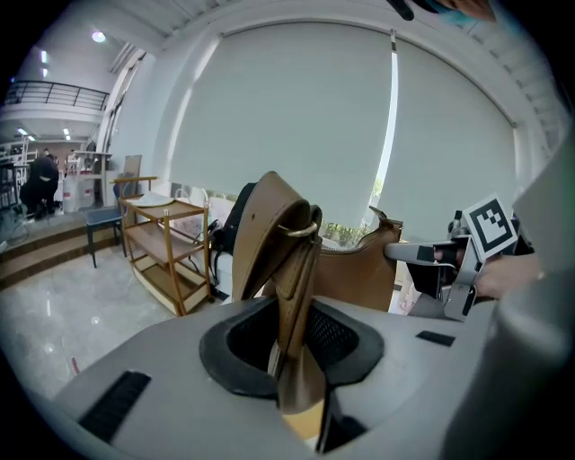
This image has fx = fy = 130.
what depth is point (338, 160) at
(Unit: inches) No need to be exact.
Close to 29in.

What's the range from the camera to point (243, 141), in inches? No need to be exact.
That's 32in.

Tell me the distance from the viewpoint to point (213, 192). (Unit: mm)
954mm.

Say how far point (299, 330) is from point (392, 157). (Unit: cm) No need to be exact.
Around 97cm.

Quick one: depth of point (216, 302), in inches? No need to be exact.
The depth is 32in.

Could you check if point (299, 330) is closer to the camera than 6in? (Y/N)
Y

